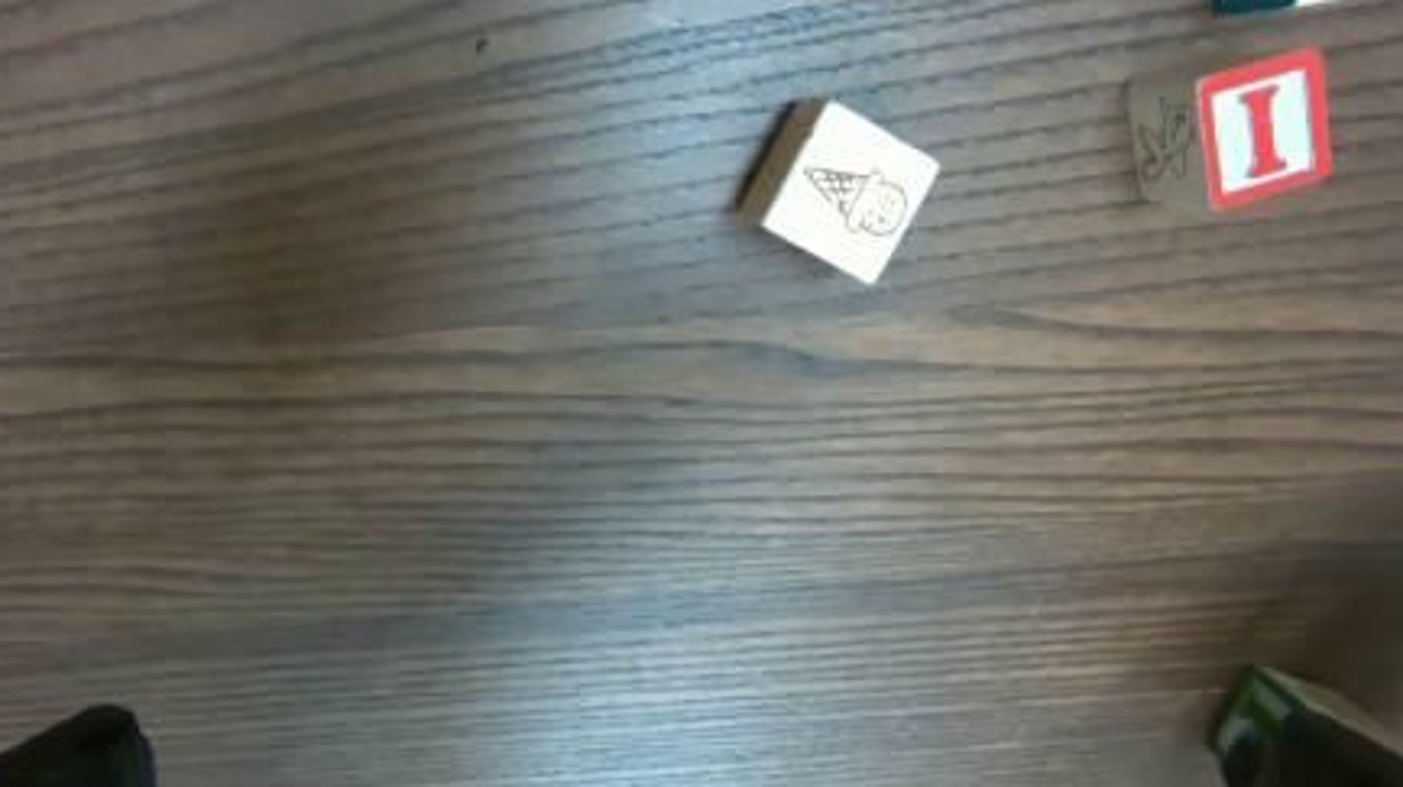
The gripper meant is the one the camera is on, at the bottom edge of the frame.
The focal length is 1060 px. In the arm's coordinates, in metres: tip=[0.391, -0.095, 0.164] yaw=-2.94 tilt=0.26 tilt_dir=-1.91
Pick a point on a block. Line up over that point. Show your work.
Block: pixel (847, 179)
Going straight down, the gripper lands at: (590, 371)
Offset right in the picture ≈ 0.054 m
Offset up in the picture ≈ 0.048 m
Picture right, in the arm's axes = (cos(yaw), sin(yaw)) = (cos(-2.94), sin(-2.94)) = (-0.980, -0.200)
Picture up, in the arm's axes = (-sin(yaw), cos(yaw)) = (0.200, -0.980)
Move = offset right × picture right + offset up × picture up = 0.054 × (-0.980, -0.200) + 0.048 × (0.200, -0.980) = (-0.043, -0.058) m
Goal = tip + move = (0.391, -0.095) + (-0.043, -0.058) = (0.348, -0.153) m
Length of the move = √((-0.043)² + (-0.058)²) = 0.072 m
Lined up to begin with (within 0.02 m)? 0.072 ≥ 0.02, so no
